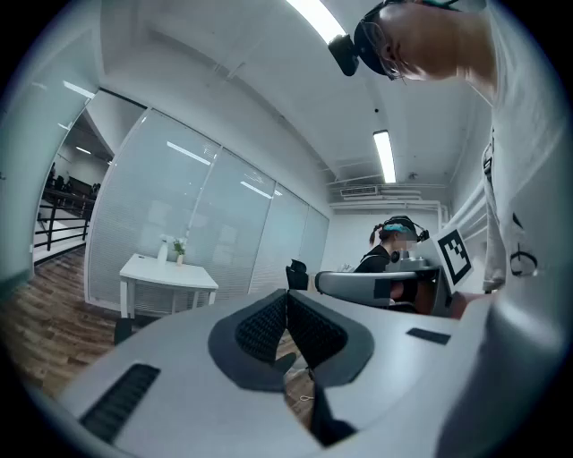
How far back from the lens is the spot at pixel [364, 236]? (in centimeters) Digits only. 317.2
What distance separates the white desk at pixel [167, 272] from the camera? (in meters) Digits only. 0.918
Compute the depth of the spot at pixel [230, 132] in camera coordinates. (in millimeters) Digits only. 1596
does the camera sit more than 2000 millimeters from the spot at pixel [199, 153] Nope
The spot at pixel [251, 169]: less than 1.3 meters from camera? Nope
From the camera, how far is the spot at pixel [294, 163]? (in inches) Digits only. 101.6
